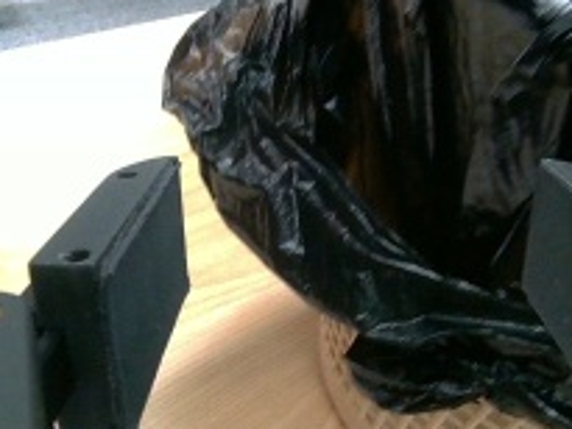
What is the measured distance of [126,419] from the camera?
83mm

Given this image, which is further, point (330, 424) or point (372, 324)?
point (330, 424)

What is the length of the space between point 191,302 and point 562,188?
0.28m

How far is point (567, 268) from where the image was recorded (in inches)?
3.56

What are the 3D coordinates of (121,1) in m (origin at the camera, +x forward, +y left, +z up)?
(1.732, 0.458, 0.599)

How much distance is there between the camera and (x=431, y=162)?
0.14 m

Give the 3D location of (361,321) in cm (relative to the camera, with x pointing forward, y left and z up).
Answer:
(14.5, -1.8, -2.6)

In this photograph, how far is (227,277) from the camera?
37.0 cm

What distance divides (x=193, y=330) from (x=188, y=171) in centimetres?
13.0

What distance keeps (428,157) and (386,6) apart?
0.120ft

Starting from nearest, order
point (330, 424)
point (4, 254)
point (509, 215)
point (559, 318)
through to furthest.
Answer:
point (559, 318) → point (509, 215) → point (330, 424) → point (4, 254)

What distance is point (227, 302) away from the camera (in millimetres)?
358

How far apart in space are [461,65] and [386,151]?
34 mm

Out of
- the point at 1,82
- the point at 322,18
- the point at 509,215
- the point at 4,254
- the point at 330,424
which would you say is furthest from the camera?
the point at 1,82

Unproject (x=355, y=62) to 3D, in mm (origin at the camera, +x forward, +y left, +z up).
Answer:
(158, -18, 40)

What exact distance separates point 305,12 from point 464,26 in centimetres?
4.7

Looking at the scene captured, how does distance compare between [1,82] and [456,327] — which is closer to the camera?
[456,327]

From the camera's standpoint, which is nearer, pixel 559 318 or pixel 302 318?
pixel 559 318

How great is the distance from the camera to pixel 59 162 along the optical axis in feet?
1.35

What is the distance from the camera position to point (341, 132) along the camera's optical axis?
165mm

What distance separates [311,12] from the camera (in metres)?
0.15

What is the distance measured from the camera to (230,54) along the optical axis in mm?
169

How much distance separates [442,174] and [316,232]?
33 millimetres
